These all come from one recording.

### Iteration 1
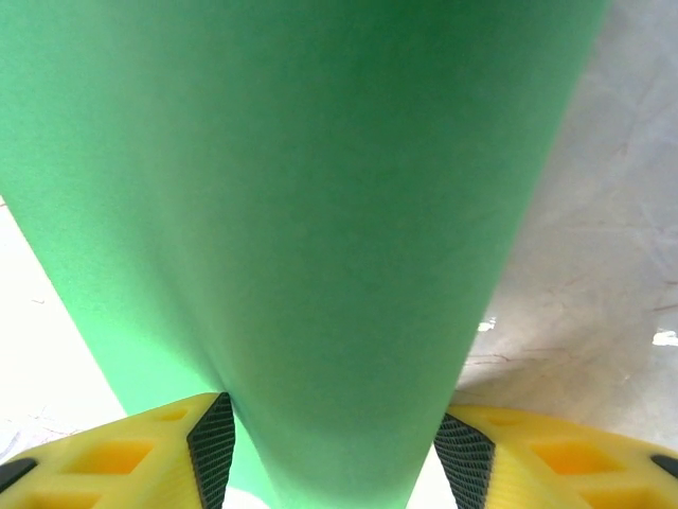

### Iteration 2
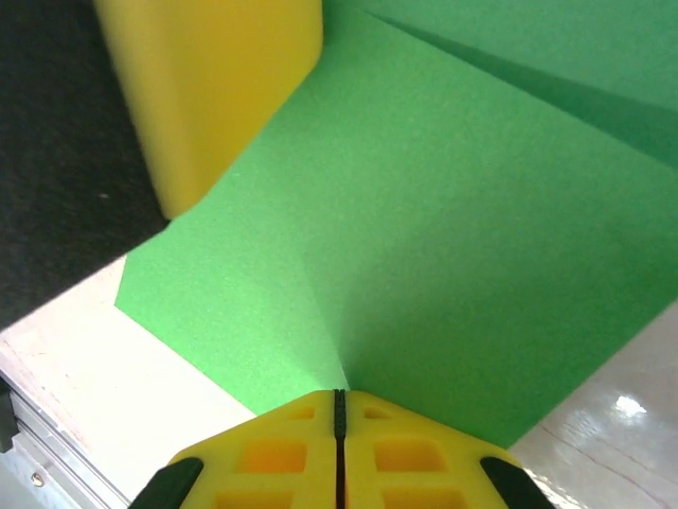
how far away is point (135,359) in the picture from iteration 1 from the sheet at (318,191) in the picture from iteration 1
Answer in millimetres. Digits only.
76

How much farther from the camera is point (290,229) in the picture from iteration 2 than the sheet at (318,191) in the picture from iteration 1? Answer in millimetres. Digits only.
32

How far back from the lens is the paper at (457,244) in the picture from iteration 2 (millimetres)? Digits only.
68

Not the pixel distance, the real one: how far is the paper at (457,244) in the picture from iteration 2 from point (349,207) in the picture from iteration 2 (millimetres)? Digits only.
20

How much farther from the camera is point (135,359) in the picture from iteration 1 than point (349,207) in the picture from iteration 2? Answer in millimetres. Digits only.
26

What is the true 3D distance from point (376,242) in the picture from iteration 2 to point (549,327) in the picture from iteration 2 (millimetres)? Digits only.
31

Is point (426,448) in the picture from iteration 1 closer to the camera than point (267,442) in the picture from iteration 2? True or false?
False.

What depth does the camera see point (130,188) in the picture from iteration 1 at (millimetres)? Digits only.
62

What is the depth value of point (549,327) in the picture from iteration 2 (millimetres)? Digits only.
66

